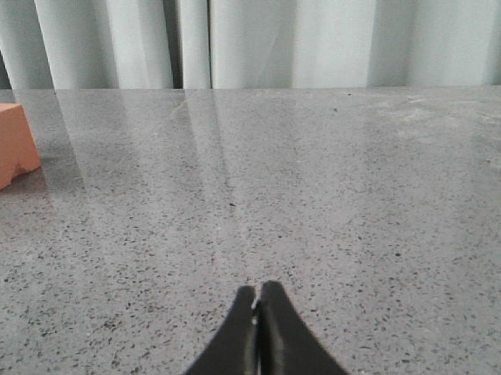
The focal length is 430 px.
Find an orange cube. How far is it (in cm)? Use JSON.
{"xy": [10, 153], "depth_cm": 37.0}
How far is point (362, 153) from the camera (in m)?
0.41
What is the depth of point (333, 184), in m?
0.35
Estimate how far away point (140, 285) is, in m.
0.25
